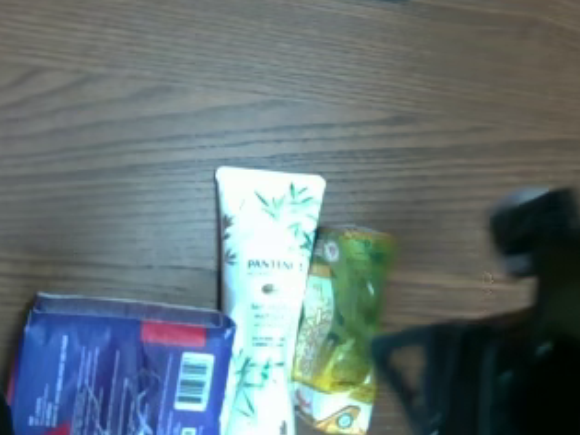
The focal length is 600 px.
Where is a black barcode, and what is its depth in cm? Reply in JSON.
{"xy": [192, 393], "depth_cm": 34.8}
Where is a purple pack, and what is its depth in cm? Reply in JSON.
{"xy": [118, 380], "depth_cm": 33.4}
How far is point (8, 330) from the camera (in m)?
0.37
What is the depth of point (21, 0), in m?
0.39
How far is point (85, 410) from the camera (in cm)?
32.8
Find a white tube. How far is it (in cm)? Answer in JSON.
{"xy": [269, 199], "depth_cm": 41.2}
